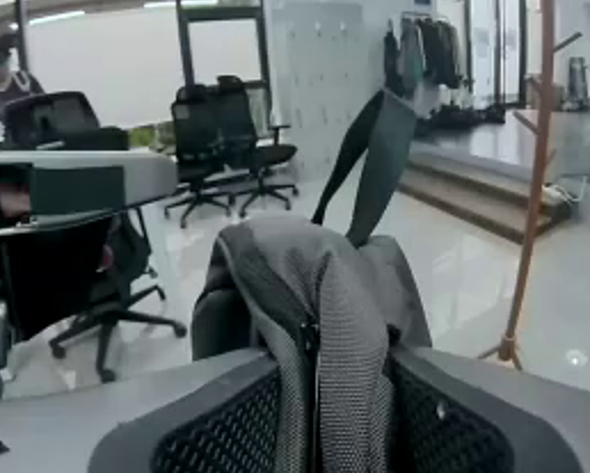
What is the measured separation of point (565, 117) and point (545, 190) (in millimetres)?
3338

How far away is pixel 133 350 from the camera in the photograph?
156.5cm

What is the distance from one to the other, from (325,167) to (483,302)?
8.051 ft

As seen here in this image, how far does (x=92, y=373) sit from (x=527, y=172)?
124.91 inches

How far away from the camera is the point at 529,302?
4.869ft

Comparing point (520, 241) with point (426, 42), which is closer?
point (520, 241)

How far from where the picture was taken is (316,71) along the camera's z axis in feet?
10.630

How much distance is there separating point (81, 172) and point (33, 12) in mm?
4215

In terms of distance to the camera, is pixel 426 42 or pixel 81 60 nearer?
pixel 81 60

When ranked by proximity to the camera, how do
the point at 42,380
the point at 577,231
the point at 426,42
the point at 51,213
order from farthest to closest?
the point at 426,42
the point at 577,231
the point at 42,380
the point at 51,213

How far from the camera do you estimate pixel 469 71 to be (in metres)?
4.659

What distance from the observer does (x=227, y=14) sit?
10.843 ft

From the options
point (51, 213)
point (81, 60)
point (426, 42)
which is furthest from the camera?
point (426, 42)

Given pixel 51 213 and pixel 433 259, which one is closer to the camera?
pixel 51 213

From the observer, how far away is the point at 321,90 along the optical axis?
3.339 meters

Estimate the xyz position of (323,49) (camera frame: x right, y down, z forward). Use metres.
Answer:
(0.263, -1.895, 3.158)

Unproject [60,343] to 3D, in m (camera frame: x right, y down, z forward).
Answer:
(-1.170, 0.563, 1.584)

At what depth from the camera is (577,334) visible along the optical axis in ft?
4.059

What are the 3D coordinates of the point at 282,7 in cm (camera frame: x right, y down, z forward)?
(-16.5, -216.8, 285.7)

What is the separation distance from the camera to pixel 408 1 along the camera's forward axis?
3.657 m

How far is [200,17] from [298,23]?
1.146 meters

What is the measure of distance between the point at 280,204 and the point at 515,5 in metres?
5.521

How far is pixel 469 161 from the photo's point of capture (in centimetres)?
295.9
